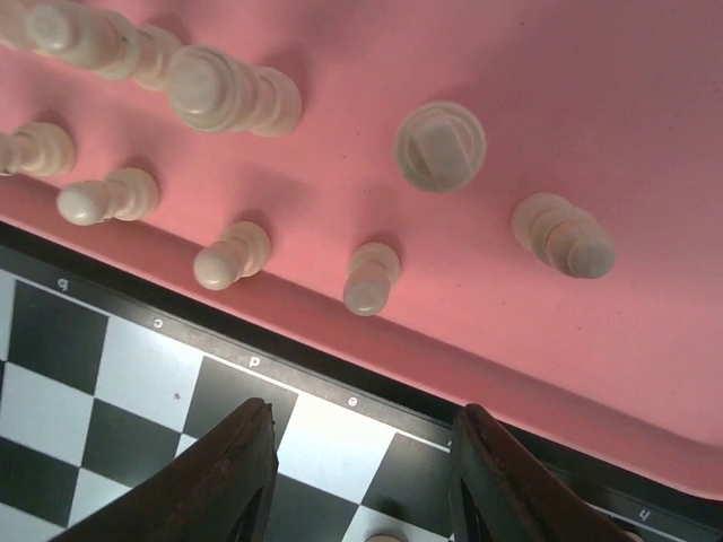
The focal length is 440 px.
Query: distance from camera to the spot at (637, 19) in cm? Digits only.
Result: 10.8
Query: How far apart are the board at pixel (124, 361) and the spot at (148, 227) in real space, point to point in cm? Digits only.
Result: 4.3
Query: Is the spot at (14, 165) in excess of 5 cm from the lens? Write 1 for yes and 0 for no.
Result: 1
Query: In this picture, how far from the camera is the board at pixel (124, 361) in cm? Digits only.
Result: 13.9
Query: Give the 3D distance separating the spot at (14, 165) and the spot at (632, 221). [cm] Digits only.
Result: 16.9
